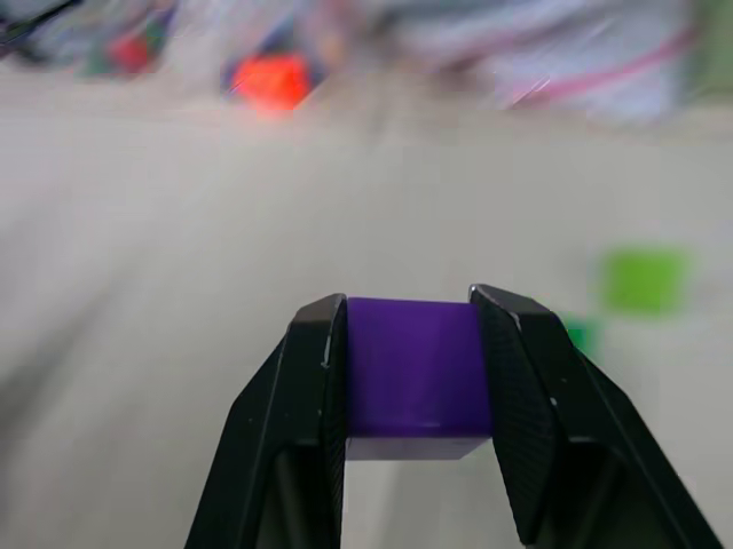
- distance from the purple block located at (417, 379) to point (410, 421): 0.8 cm
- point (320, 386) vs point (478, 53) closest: point (320, 386)
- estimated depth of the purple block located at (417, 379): 8.5 cm
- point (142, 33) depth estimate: 51.1 cm
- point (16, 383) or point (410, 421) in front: point (410, 421)
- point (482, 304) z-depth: 9.0 cm
